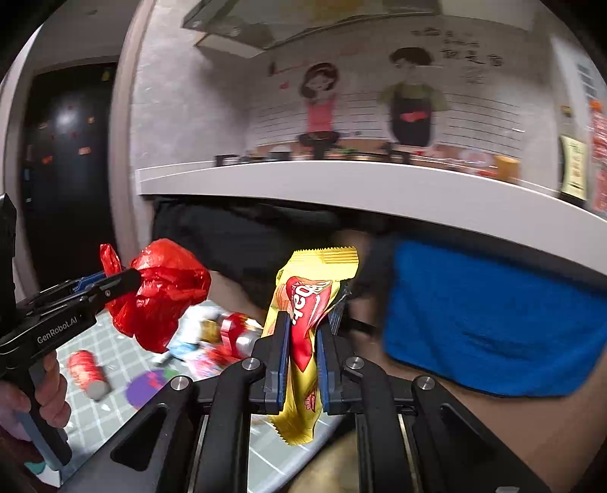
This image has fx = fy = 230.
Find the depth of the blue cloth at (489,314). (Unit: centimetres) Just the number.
19.2

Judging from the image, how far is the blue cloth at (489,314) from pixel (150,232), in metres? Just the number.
1.084

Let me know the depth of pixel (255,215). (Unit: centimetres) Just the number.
36.0

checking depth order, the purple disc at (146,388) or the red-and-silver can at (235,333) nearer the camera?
purple disc

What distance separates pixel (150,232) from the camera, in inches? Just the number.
33.0

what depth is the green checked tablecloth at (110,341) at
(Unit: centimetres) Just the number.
38.4

